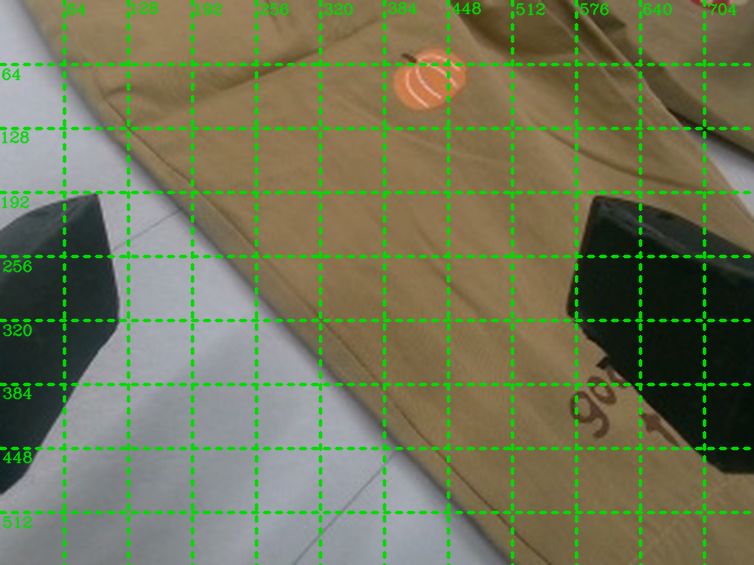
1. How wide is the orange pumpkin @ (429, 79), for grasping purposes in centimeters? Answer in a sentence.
It measures about 2.6 cm.
